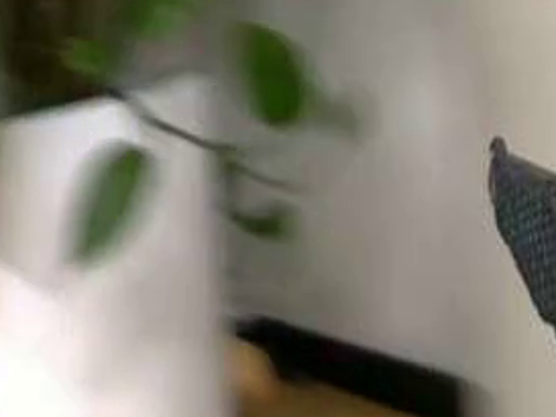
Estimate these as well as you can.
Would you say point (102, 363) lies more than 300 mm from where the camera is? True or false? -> True.
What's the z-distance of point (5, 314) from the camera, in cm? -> 69.8 cm or so.
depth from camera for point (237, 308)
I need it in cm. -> Close to 119.4 cm.
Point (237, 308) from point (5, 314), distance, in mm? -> They're about 547 mm apart.
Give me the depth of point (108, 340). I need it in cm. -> It's 72.8 cm away.
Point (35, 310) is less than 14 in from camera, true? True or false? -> False.
